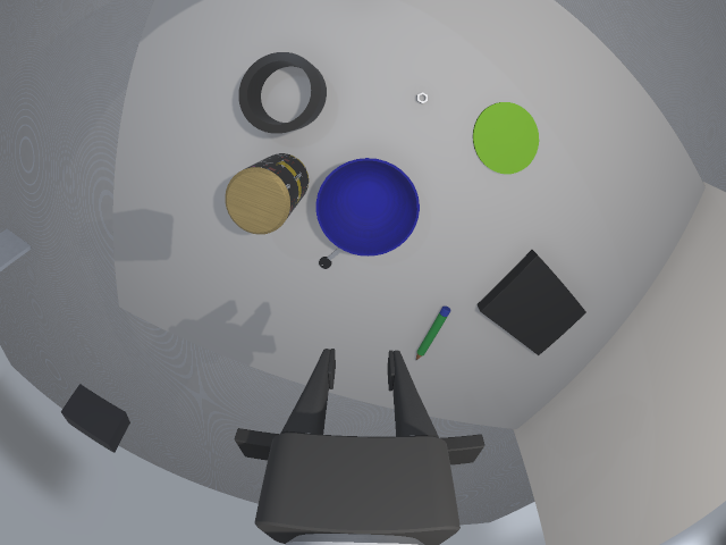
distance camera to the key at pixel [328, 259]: 17.3 inches.
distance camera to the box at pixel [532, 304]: 17.9 inches.
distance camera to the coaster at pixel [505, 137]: 13.5 inches.
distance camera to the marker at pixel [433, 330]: 19.4 inches.
